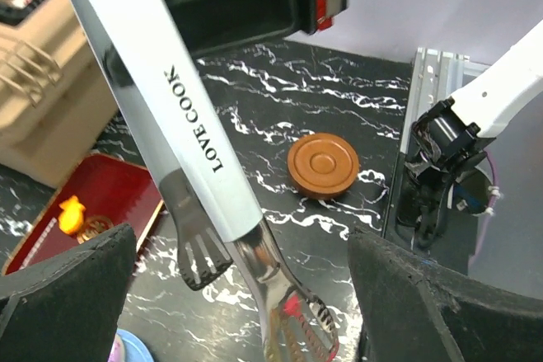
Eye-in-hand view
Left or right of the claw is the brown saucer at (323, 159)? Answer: right
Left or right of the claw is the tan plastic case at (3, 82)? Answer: left
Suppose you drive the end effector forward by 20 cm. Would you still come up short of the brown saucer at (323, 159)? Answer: Yes
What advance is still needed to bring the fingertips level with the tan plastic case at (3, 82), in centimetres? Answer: About 27.9 cm.
